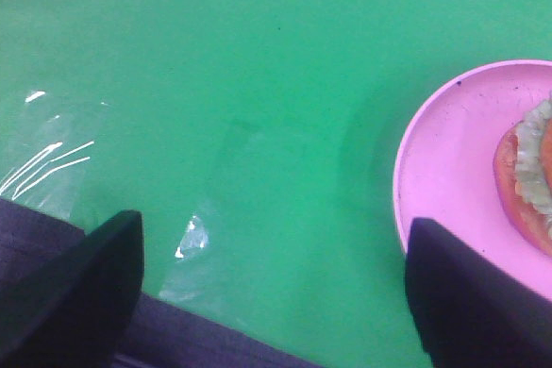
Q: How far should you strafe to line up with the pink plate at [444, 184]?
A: 11.6 centimeters to the right
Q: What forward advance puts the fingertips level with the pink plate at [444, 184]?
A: roughly 18.3 centimeters
